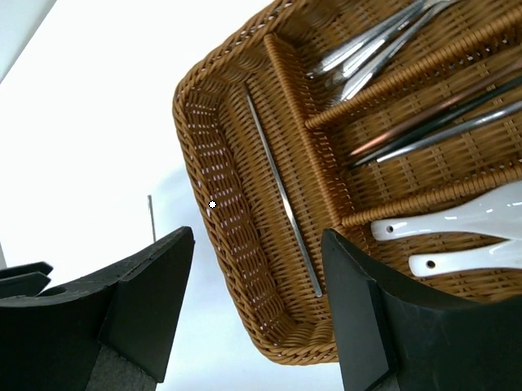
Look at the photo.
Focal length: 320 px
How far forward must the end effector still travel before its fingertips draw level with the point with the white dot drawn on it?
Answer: ~11.4 centimetres
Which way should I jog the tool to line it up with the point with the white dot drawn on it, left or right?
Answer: Left
